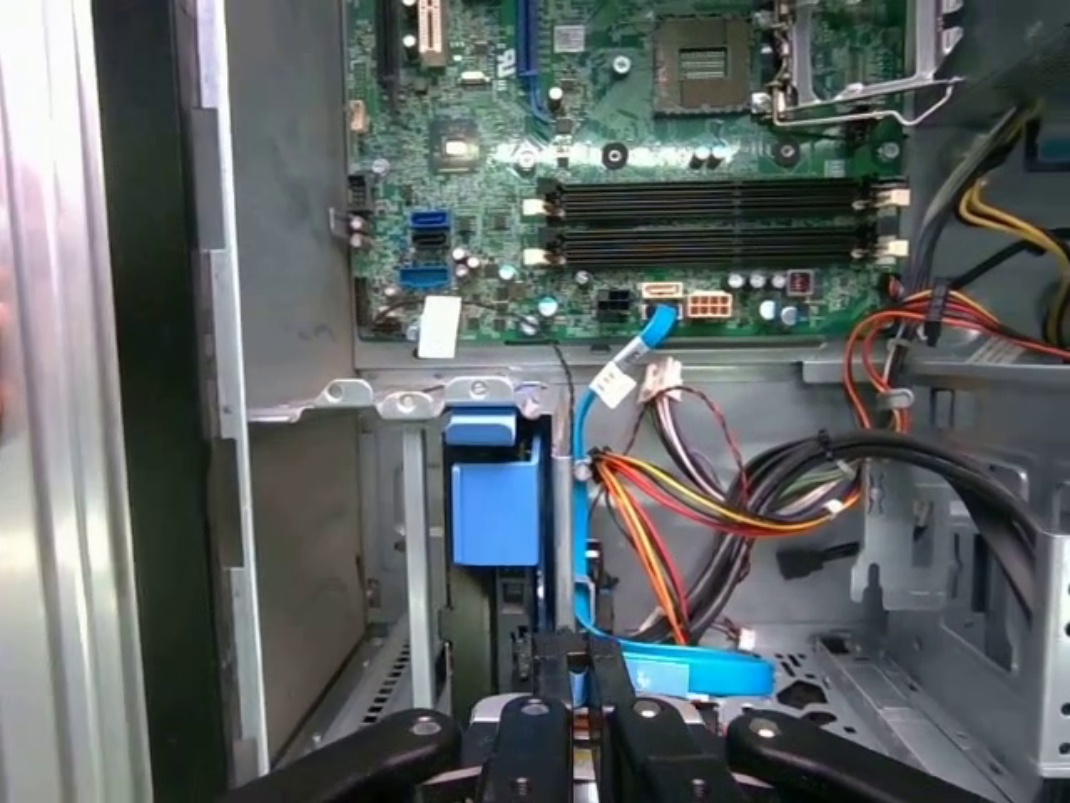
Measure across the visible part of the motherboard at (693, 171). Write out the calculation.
Real span: about 24.6 cm
Edge pixels: (348, 171), (901, 171)
Span in the image = 901 - 348 = 553 px
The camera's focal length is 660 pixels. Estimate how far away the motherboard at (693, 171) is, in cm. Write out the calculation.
Distance = focal length * real span / span in the image = 660 * 24.6 / 553 = 29.4 cm
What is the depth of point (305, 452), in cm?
25.8
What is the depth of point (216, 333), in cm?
15.7
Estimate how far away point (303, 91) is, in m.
0.259
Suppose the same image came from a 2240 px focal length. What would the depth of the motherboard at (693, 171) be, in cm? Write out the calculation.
Distance = focal length * real span / span in the image = 2240 * 24.6 / 553 = 99.6 cm
